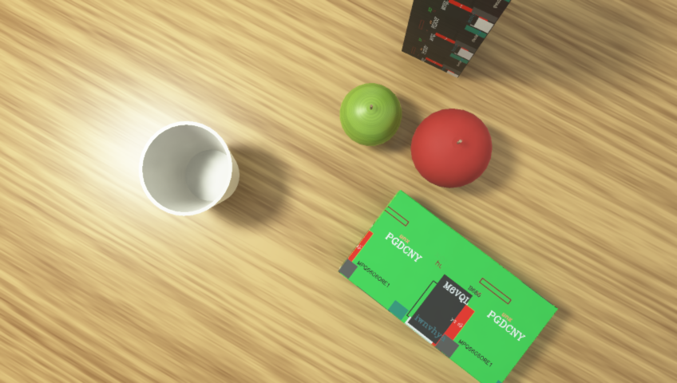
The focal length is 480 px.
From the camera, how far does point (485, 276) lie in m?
0.451

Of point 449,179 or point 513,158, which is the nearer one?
point 449,179

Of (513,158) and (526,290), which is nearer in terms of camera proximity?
(526,290)

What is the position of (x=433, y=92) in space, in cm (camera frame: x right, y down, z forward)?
(10.0, -10.4, 50.2)

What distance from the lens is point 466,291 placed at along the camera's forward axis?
1.480 ft

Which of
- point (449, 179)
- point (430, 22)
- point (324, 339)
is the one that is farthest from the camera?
point (324, 339)

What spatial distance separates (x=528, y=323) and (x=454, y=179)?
6.02 inches

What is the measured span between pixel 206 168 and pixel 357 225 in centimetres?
17.0

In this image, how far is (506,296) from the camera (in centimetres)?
44.9

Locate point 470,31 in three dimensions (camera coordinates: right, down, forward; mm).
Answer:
(108, -131, 390)

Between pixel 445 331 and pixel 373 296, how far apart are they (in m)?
0.075

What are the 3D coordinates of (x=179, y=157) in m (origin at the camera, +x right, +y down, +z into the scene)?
(-0.162, -0.035, 0.487)

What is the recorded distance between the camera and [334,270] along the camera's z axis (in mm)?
497

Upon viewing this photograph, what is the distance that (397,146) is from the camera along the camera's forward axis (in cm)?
50.1

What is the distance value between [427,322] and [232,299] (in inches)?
7.93

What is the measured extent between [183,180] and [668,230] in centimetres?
49.9

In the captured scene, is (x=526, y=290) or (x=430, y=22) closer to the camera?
(x=430, y=22)

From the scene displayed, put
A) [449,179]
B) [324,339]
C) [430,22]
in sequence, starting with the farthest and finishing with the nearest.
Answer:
[324,339]
[449,179]
[430,22]

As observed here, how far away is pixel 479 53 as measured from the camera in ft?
1.646

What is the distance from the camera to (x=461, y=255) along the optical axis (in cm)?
45.3

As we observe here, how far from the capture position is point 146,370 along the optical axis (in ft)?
1.645

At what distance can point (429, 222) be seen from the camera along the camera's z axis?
456mm

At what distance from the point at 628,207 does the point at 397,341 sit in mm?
272
